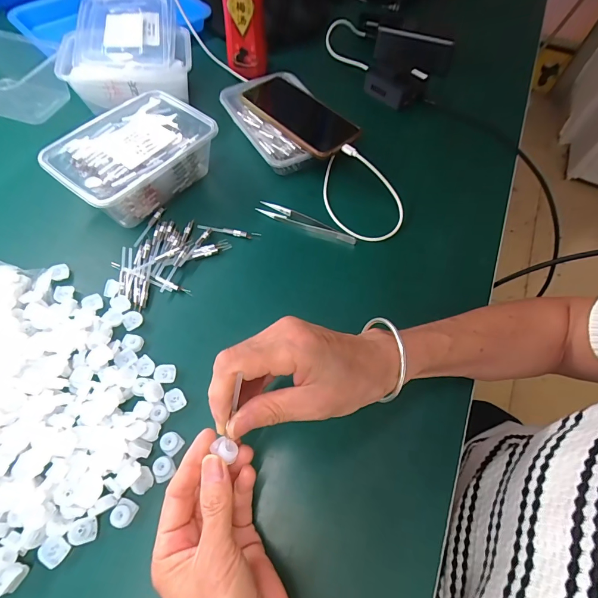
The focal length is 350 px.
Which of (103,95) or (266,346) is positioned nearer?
(266,346)

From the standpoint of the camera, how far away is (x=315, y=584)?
25.5 cm

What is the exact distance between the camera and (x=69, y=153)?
1.255 ft

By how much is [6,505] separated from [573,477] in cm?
39.1

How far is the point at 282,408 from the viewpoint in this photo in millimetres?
217

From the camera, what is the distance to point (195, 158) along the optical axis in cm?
41.6

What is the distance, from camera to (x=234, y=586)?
19.0cm

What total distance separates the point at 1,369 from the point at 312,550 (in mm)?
304

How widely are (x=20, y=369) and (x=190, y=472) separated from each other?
0.193 meters

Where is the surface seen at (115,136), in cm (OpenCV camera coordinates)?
(-21.3, -18.8, 39.9)

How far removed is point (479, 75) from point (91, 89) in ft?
3.451

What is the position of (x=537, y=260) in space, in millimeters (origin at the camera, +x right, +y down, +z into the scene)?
(1001, -161, 1449)

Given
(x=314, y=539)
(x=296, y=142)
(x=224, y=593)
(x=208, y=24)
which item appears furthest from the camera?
(x=208, y=24)

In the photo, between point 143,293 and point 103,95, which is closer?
point 143,293

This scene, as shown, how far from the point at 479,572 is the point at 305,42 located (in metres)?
0.757

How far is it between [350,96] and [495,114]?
897mm

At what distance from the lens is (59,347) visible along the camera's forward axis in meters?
0.315

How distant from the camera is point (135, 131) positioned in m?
0.405

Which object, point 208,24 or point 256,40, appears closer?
point 256,40

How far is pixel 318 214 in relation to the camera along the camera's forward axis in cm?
42.1

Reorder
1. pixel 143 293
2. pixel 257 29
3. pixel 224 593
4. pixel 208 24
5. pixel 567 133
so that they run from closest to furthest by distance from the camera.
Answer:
1. pixel 224 593
2. pixel 143 293
3. pixel 257 29
4. pixel 208 24
5. pixel 567 133

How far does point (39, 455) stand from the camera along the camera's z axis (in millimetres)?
271

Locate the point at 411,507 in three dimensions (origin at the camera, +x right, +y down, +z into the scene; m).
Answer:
(0.094, 0.173, 0.286)
